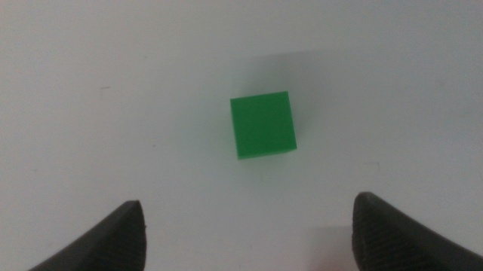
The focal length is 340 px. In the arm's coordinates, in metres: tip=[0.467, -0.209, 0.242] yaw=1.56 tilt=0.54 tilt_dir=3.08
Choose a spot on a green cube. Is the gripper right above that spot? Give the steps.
Green cube: pixel (260, 111)
Going straight down, the gripper lands at: (244, 201)
Error right in the image ~ 0.015 m
Error up in the image ~ 0.072 m
Image right, in the arm's axes = (cos(yaw), sin(yaw)) = (cos(1.56), sin(1.56)) = (0.011, 1.000)
Image up, in the arm's axes = (-sin(yaw), cos(yaw)) = (-1.000, 0.011)
Move = error right * image right + error up * image up = 0.015 * (0.011, 1.000) + 0.072 * (-1.000, 0.011) = (-0.072, 0.016) m
Target = tip + move = (0.467, -0.209) + (-0.072, 0.016) = (0.395, -0.193) m
Distance to move = sqrt((-0.072)**2 + 0.016**2) = 0.074 m
Lined up (within 0.02 m)? 0.074 >= 0.02, so no
